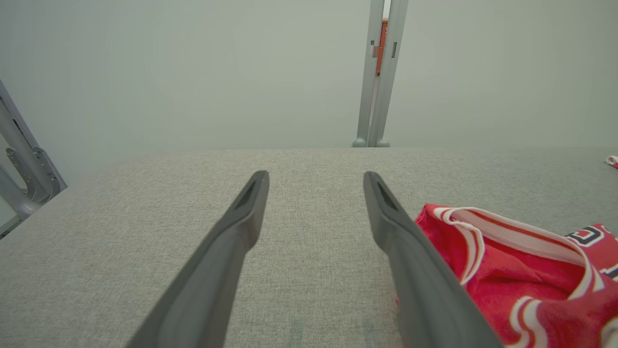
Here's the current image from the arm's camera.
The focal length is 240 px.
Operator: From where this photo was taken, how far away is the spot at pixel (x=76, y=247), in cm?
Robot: 22.0 cm
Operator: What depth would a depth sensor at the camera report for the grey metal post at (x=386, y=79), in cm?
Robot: 60.9 cm
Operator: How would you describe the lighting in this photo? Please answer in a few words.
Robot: Bright, even and diffuse
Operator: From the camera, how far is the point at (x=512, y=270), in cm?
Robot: 15.7 cm
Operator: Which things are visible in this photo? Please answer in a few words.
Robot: Gripper fingers, red and white garment, table surface, metal posts, pale wall
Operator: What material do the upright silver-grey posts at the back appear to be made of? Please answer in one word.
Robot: Metal
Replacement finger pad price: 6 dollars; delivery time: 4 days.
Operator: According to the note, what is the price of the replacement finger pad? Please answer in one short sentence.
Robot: The replacement finger pad costs 6 dollars.
